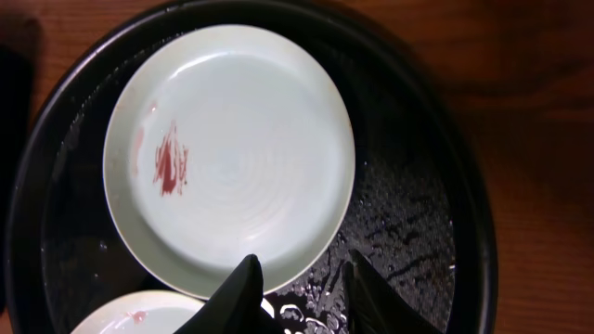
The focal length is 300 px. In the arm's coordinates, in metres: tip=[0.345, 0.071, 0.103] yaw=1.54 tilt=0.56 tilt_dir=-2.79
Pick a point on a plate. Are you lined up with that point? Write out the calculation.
Plate: at (229, 151)
Where the gripper would land: (329, 235)
Gap right in the image ~ -0.074 m
Gap up in the image ~ 0.055 m
Image right, in the arm's axes = (cos(yaw), sin(yaw)) = (cos(1.54), sin(1.54)) = (0.031, 1.000)
Image up, in the arm's axes = (-sin(yaw), cos(yaw)) = (-1.000, 0.031)
Move = gap right * image right + gap up * image up = -0.074 * (0.031, 1.000) + 0.055 * (-1.000, 0.031) = (-0.057, -0.072) m
Target = tip + move = (0.345, 0.071) + (-0.057, -0.072) = (0.288, -0.001) m
Distance to move = sqrt((-0.057)**2 + (-0.072)**2) = 0.092 m
Lined up (within 0.02 m)? 0.092 >= 0.02, so no
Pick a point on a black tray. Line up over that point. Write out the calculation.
Black tray: at (72, 268)
Where the gripper would land: (329, 235)
Gap right in the image ~ -0.215 m
Gap up in the image ~ -0.038 m
Image right, in the arm's axes = (cos(yaw), sin(yaw)) = (cos(1.54), sin(1.54)) = (0.031, 1.000)
Image up, in the arm's axes = (-sin(yaw), cos(yaw)) = (-1.000, 0.031)
Move = gap right * image right + gap up * image up = -0.215 * (0.031, 1.000) + (-0.038) * (-1.000, 0.031) = (0.031, -0.216) m
Target = tip + move = (0.345, 0.071) + (0.031, -0.216) = (0.376, -0.145) m
Distance to move = sqrt(0.031**2 + (-0.216)**2) = 0.218 m
Lined up before the move (within 0.02 m)? 0.218 >= 0.02, so no
